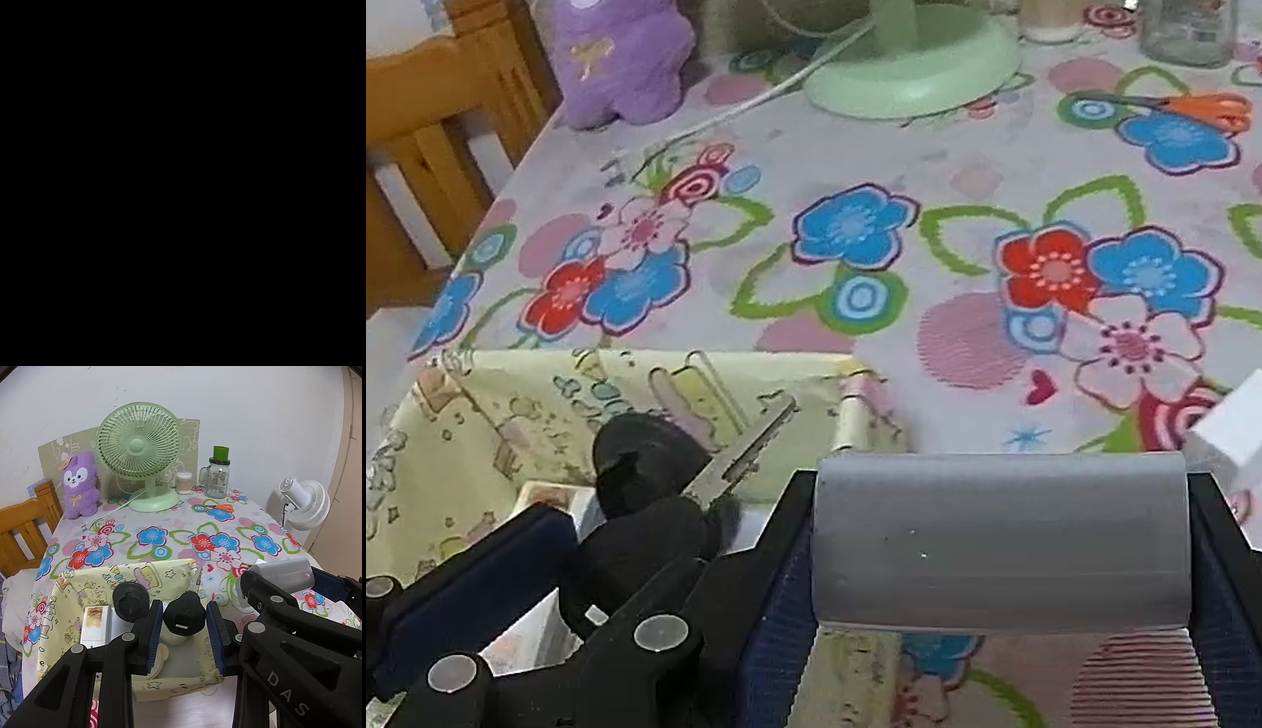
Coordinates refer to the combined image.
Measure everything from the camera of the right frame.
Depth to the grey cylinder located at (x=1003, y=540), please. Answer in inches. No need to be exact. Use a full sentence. The depth at the grey cylinder located at (x=1003, y=540) is 4 inches.
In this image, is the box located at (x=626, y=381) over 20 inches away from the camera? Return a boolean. False
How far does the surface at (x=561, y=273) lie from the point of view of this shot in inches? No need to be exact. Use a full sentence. The range from the camera to the surface at (x=561, y=273) is 19 inches.
